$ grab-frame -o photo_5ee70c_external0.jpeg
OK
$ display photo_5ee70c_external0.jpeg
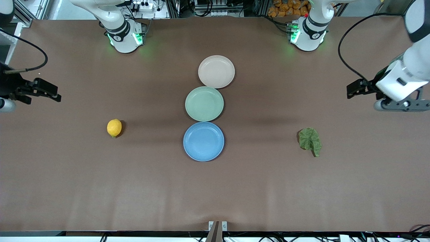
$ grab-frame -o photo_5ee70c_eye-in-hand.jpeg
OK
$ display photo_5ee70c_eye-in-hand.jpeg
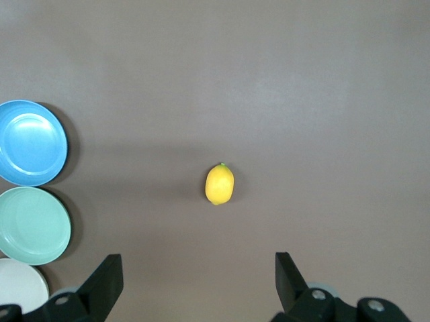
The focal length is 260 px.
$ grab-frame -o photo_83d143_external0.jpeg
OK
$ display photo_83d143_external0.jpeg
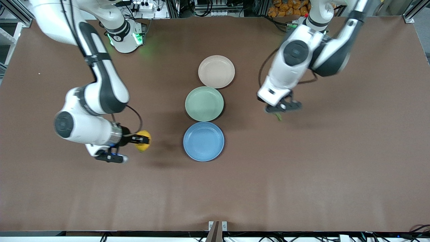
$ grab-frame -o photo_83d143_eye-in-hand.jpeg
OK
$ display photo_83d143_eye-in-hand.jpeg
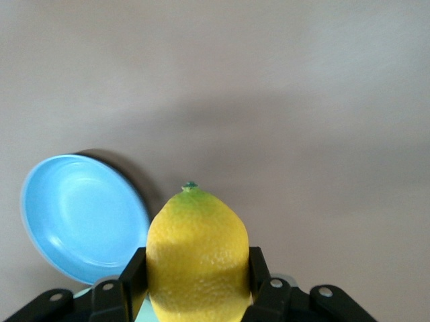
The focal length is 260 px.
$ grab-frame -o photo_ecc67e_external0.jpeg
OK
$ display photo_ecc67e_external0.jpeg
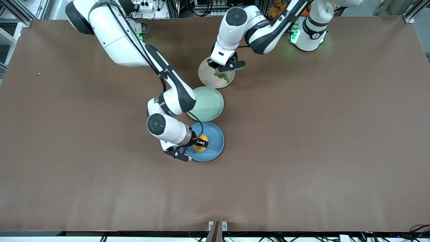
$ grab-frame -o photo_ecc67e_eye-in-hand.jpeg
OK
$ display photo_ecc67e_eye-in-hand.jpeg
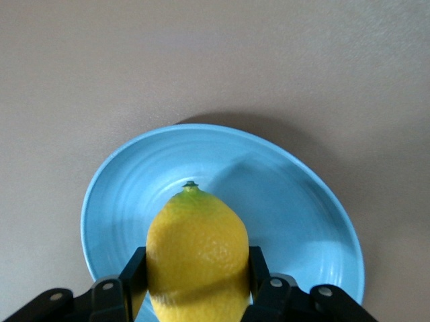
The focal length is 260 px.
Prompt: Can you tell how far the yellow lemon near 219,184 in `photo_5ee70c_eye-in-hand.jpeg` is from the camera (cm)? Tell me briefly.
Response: Its depth is about 53.9 cm.

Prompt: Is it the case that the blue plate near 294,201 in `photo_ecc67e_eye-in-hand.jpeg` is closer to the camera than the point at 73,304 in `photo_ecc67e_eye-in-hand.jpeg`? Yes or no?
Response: no

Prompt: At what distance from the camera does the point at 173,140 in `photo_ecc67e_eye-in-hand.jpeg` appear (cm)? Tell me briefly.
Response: Approximately 16.2 cm.

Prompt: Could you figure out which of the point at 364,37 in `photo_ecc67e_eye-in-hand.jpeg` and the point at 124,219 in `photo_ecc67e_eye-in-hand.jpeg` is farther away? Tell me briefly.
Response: the point at 124,219 in `photo_ecc67e_eye-in-hand.jpeg`

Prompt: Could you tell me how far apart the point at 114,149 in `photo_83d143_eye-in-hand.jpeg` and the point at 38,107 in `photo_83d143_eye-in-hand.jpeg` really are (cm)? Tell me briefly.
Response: My estimate is 12.1 cm.

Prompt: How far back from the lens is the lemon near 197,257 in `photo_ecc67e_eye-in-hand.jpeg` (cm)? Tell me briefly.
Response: It's roughly 11.8 cm from the lens.

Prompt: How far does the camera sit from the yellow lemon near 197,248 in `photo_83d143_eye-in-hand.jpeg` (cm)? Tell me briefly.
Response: Depth: 12.0 cm.

